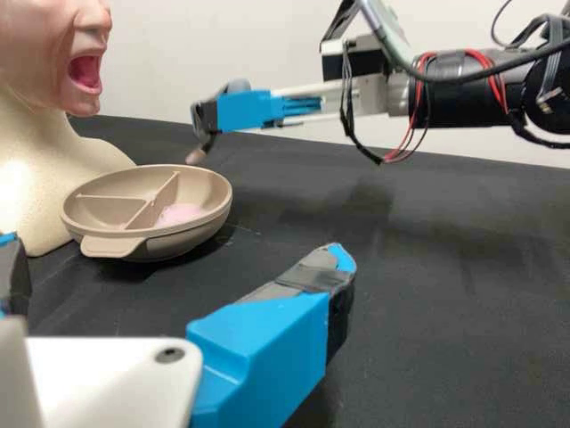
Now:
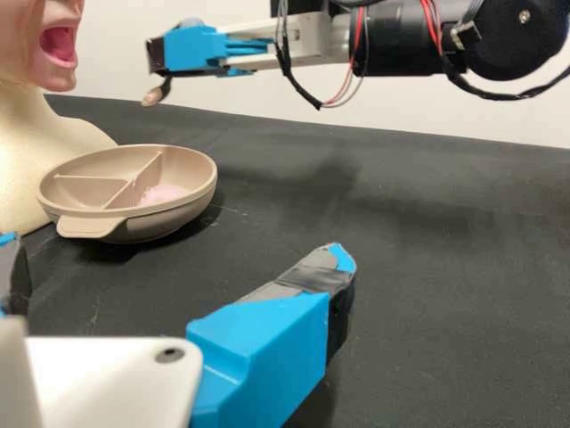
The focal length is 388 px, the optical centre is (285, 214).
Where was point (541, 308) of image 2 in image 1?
[555, 331]
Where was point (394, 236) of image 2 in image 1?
[407, 257]
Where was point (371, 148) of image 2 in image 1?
[383, 168]
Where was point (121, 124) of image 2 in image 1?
[139, 144]
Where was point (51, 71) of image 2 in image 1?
[77, 97]
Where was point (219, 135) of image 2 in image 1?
[233, 155]
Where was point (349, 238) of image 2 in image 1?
[362, 258]
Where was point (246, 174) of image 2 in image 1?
[260, 193]
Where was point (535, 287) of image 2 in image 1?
[548, 310]
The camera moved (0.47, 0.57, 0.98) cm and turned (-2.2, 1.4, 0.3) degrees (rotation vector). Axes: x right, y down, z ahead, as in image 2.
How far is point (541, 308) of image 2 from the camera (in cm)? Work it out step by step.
Same point in image 1: (555, 331)
Lens distortion: small
Without the rotation = (555, 331) rotated by (2.2, -1.4, -0.3) degrees = (539, 312)
Disparity in y = 312 - 308 = 4 px, too small to triangulate
Depth by eye ≈ 31.2 cm
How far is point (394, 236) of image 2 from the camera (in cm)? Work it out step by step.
Same point in image 1: (407, 257)
Lens distortion: small
Without the rotation = (407, 257) rotated by (2.2, -1.4, -0.3) degrees = (396, 241)
Disparity in y = 241 - 236 = 5 px, too small to triangulate
Depth by eye ≈ 39.4 cm
